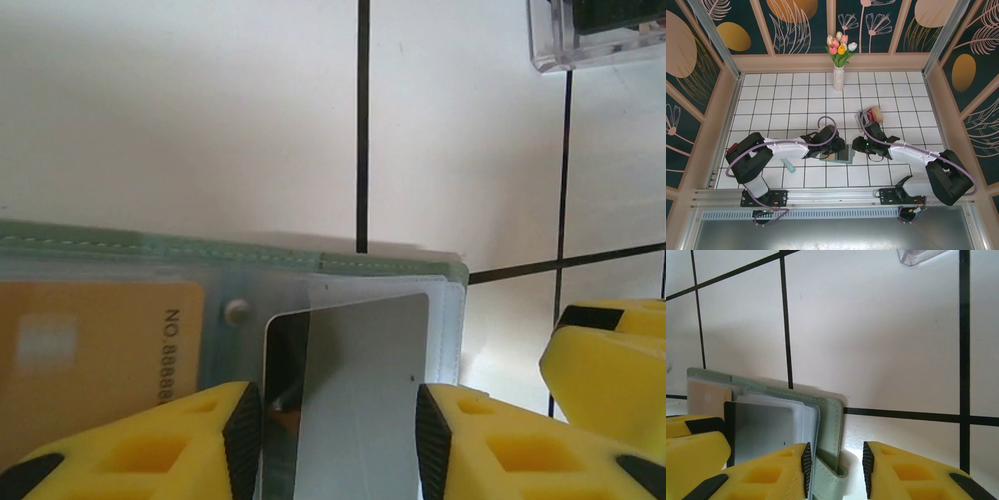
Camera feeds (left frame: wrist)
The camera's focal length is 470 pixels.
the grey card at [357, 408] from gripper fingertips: 3.9cm
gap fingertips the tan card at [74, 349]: 5.1cm
